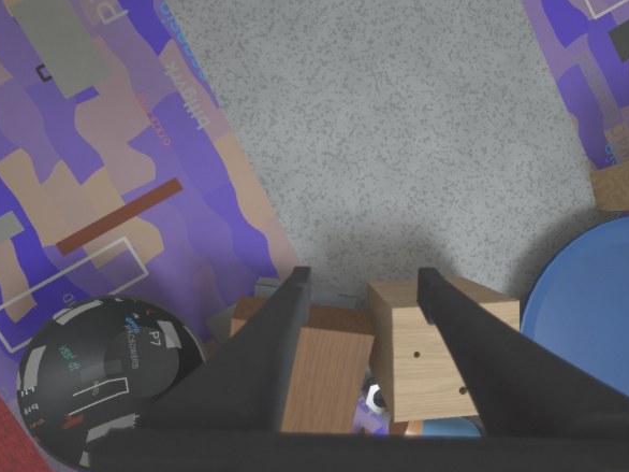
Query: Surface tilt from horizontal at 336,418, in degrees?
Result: about 16 degrees
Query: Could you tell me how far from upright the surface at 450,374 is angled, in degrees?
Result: about 90 degrees
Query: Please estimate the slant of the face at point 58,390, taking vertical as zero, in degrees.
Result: about 42 degrees
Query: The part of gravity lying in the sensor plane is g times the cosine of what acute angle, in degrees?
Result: about 85 degrees
